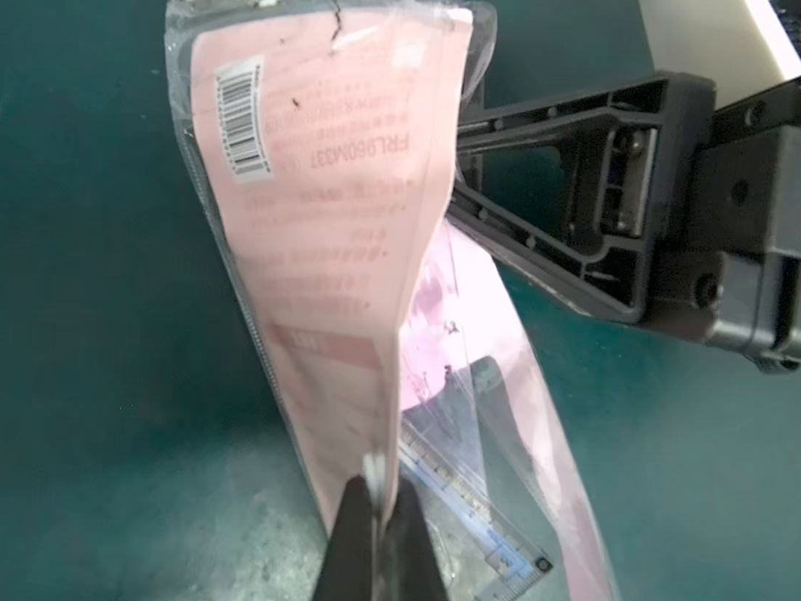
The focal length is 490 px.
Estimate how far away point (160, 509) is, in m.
0.141
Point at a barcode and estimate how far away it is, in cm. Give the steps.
Position in the image: (240, 80)
Opposite edges: (238, 63), (248, 181)
Apparent size = √((248 − 238)² + (181 − 63)²) = 118 px
True size ≈ 2.5 cm
Depth = focal length × true size / apparent size = 490 × 2.5 / 118 = 10.4 cm
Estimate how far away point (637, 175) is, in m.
0.135
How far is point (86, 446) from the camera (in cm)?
13.7
